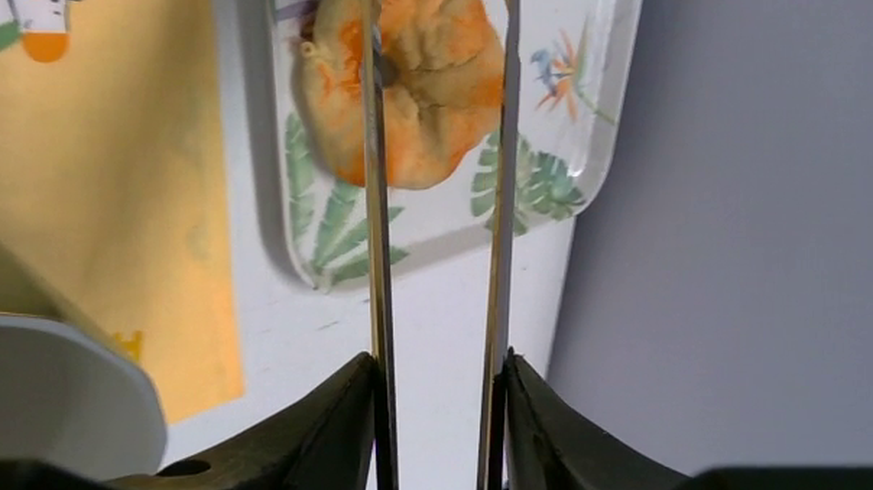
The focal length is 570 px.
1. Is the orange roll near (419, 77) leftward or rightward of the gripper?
left
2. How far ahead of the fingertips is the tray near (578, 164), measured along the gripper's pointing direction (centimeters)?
30.1
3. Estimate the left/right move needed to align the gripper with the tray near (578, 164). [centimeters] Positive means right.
9.9
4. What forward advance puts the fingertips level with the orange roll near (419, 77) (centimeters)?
16.8
